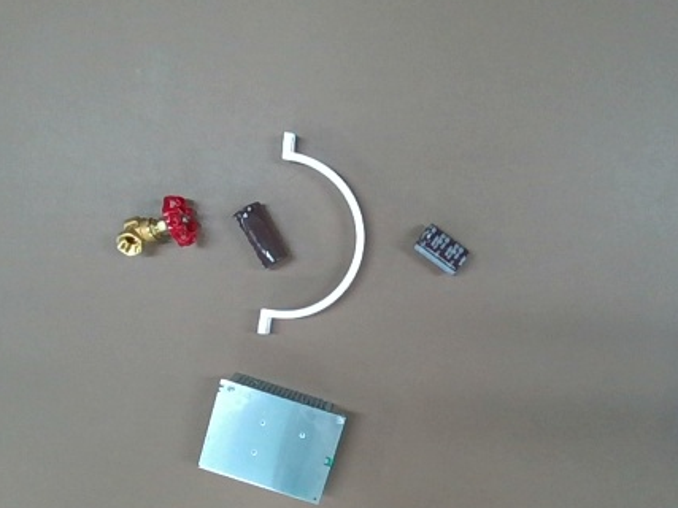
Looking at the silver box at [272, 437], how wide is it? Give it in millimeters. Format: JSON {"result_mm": 130}
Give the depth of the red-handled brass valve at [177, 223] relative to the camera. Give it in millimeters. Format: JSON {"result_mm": 586}
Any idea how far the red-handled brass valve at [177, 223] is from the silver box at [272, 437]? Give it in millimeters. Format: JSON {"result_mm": 230}
